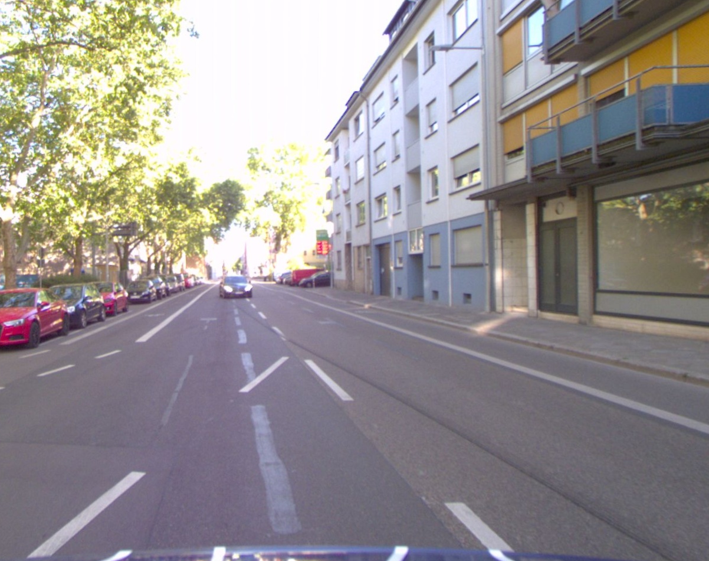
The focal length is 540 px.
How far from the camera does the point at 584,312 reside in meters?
14.9

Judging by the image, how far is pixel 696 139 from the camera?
1039 centimetres

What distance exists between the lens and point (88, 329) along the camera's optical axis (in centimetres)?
1610

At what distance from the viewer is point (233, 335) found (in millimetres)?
14003

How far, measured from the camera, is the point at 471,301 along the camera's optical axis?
2112 cm

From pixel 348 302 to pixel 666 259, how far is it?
54.2 ft

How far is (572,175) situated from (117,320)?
15368 millimetres

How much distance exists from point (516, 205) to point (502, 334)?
5013mm

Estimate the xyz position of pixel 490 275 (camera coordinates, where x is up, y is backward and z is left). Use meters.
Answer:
(0.16, -18.99, -4.00)

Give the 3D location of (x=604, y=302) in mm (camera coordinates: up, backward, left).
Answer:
(-514, -14450, -5496)

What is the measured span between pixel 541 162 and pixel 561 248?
2983 millimetres

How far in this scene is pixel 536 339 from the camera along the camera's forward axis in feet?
44.3

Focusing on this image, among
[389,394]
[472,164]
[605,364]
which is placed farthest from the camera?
[472,164]

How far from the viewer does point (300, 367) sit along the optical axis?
31.4ft

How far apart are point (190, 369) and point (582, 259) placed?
405 inches

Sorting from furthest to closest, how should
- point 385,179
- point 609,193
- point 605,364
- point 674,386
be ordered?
1. point 385,179
2. point 609,193
3. point 605,364
4. point 674,386

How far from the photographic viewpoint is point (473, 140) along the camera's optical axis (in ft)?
66.7

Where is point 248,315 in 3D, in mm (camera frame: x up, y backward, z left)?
(-1357, -20300, 4266)

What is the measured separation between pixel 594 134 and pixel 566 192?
3.64m

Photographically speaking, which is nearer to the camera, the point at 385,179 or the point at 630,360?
the point at 630,360

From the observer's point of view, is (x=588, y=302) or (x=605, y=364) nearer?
(x=605, y=364)

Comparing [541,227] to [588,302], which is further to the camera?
[541,227]

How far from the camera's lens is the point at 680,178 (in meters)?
12.3
